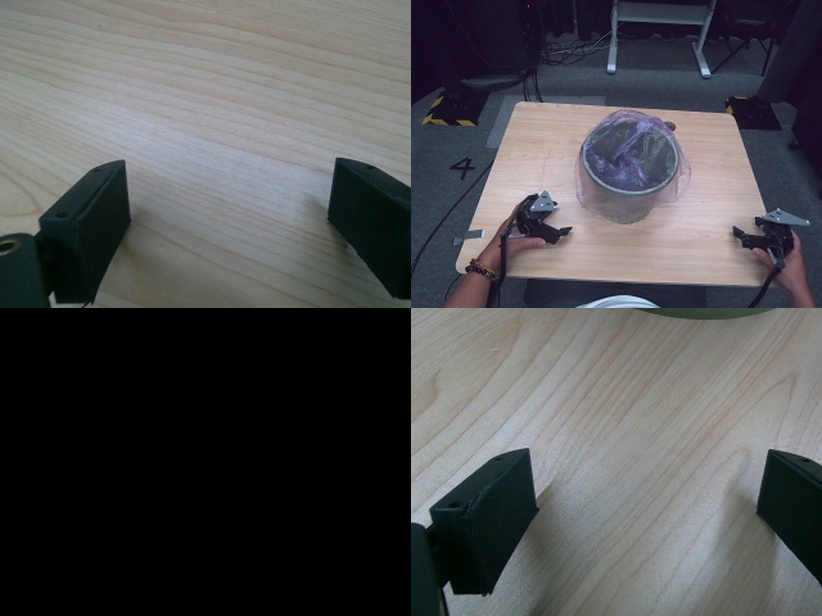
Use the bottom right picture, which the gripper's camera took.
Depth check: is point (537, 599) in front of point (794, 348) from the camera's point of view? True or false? True.
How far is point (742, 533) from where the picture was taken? Approx. 9.6 centimetres.
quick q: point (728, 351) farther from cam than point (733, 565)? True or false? True.
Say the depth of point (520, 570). Approx. 9.3 centimetres.
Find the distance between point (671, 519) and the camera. Approx. 9.8 centimetres.
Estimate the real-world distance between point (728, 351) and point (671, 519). Approx. 8.9 centimetres.
